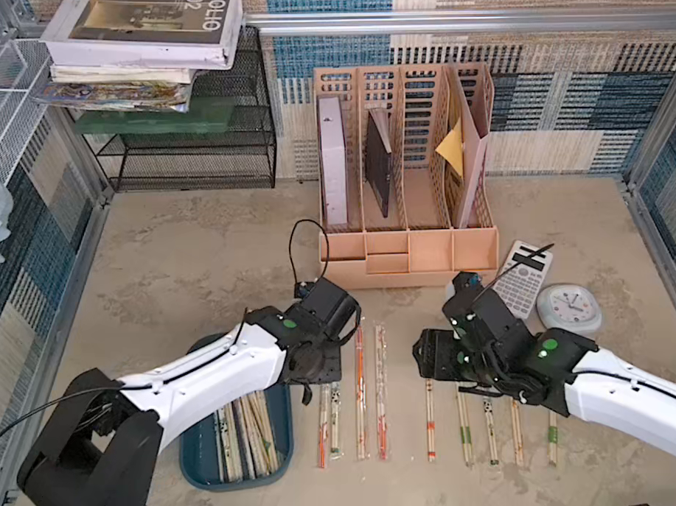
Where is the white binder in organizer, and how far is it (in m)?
(331, 129), 1.039 m
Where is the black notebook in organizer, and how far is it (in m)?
(377, 132), 1.070 m
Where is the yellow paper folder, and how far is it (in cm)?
(450, 148), 91.5 cm
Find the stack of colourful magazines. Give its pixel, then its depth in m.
(79, 88), 0.840 m
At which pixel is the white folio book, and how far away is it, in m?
(180, 28), 0.847 m
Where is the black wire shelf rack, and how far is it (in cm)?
(245, 157), 122.2 cm
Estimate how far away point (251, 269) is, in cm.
109.8
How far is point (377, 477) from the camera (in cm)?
84.8
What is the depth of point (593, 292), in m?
1.04
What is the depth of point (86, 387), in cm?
46.8
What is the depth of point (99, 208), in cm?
126.7
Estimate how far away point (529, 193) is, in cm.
122.5
